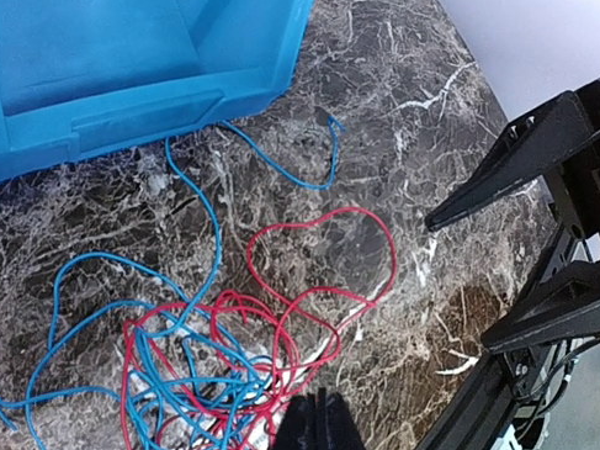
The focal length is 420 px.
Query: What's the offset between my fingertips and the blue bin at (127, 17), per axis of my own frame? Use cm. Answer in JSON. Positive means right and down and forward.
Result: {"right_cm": -11.6, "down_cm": -8.8, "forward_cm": 19.3}
